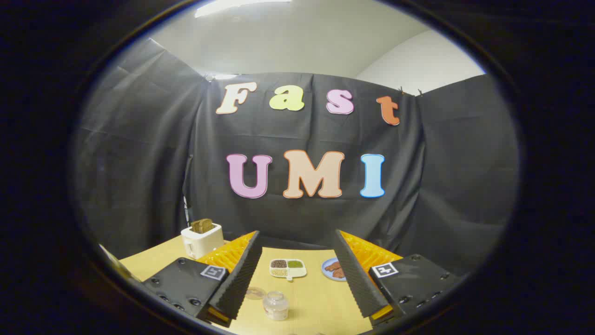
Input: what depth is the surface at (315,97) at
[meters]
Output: 0.915 m
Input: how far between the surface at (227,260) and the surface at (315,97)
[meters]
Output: 1.073 m
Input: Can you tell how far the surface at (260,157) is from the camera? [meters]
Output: 0.880 m
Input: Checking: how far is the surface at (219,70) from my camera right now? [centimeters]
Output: 94.7 cm
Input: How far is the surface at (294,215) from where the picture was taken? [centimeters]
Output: 85.1 cm
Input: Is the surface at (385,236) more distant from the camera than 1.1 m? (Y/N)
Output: N
